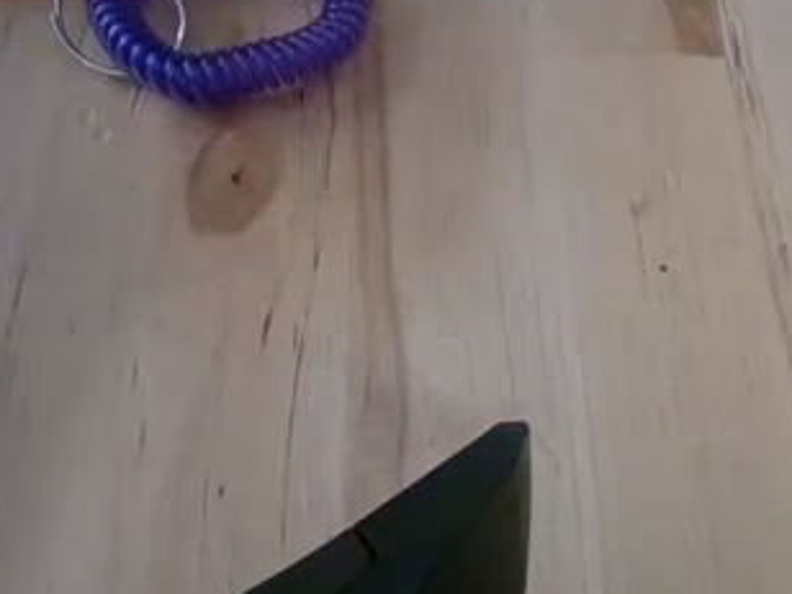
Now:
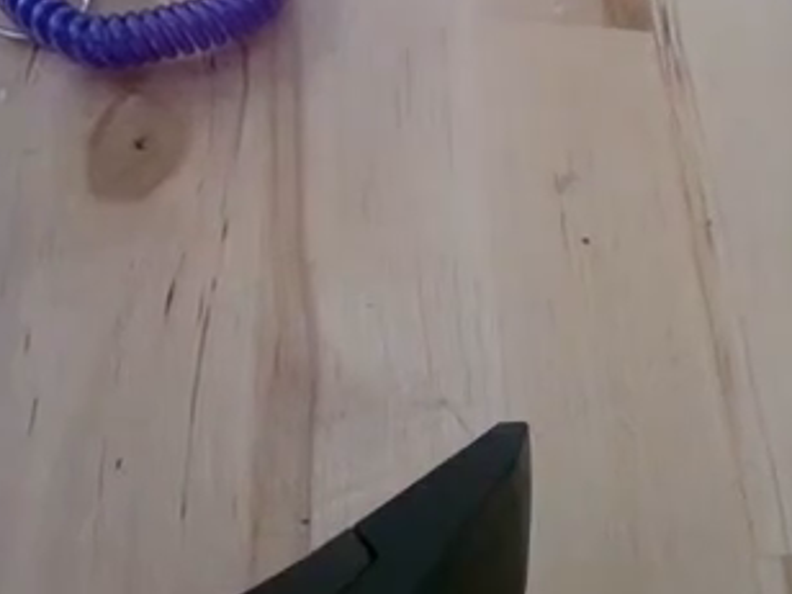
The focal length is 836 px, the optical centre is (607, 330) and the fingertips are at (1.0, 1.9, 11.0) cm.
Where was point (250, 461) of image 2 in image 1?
[344, 489]
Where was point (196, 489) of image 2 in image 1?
[294, 517]
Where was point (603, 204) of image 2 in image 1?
[678, 229]
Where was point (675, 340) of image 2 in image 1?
[752, 365]
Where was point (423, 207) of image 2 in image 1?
[503, 235]
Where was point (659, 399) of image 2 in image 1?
[738, 423]
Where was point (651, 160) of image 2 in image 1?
[725, 185]
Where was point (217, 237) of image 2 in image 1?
[308, 268]
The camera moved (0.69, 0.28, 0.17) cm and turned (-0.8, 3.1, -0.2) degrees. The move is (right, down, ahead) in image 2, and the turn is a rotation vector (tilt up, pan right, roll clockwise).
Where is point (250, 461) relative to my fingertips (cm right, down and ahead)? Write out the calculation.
Same point in image 1: (344, 489)
Lens distortion: small
Without the rotation = (344, 489) rotated by (0.8, -3.1, 0.2) degrees = (294, 479)
Disparity in x = 294 - 250 = 44 px
Pixels from centre = 294 - 607 = -313 px
Depth = (focal length * move right - pixels from centre * move ahead) / disparity = (836 * 0.69 - (-313) * 0.17) / 44 = (576.84 - (-53.21)) / 44 = 630.05 / 44 = 14.3 cm
Right of the camera = (x - centre x) * depth / focal length = (250 - 607) * 14.3 / 836 = -6.1 cm
Down from the camera = (y - centre y) * depth / focal length = (461 - 330) * 14.3 / 836 = 2.2 cm
From the fingertips = (right, down, depth) - fingertips = (-6.1, 2.2, 14.3) - (1.0, 1.9, 11.0) = (-7.1, 0.3, 3.3) cm
Between the fingers? no
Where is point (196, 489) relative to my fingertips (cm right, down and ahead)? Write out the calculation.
Same point in image 1: (294, 517)
Lens distortion: small
Without the rotation = (294, 517) rotated by (0.8, -3.1, 0.2) degrees = (242, 508)
Disparity in x = 242 - 196 = 46 px
Pixels from centre = 242 - 607 = -365 px
Depth = (focal length * move right - pixels from centre * move ahead) / disparity = (836 * 0.69 - (-365) * 0.17) / 46 = (576.84 - (-62.05)) / 46 = 638.89 / 46 = 13.9 cm
Right of the camera = (x - centre x) * depth / focal length = (196 - 607) * 13.9 / 836 = -6.8 cm
Down from the camera = (y - centre y) * depth / focal length = (489 - 330) * 13.9 / 836 = 2.6 cm
From the fingertips = (right, down, depth) - fingertips = (-6.8, 2.6, 13.9) - (1.0, 1.9, 11.0) = (-7.8, 0.7, 2.9) cm
Between the fingers? no
